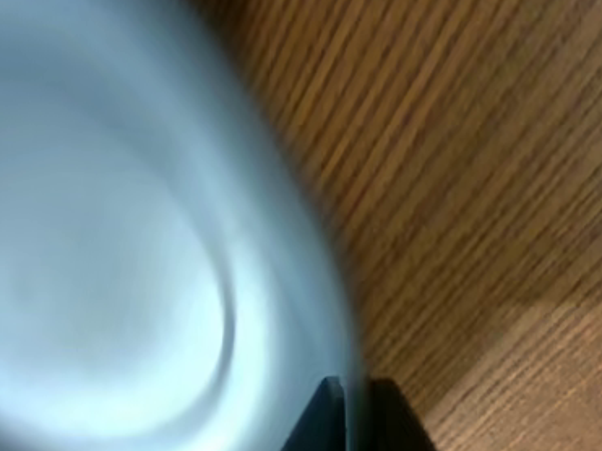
The actual distance between the point at (401, 427) and the point at (536, 300) is close to 50mm.
The actual distance between the point at (547, 388) and the point at (221, 5) is close to 106mm.
The actual distance between the point at (182, 385) and the point at (562, 409) is close to 93mm.
The camera is separated from the point at (221, 5) by 108mm.
The point at (484, 59) sits 93mm from the camera.
From the lens, the point at (547, 388) is about 110mm away.
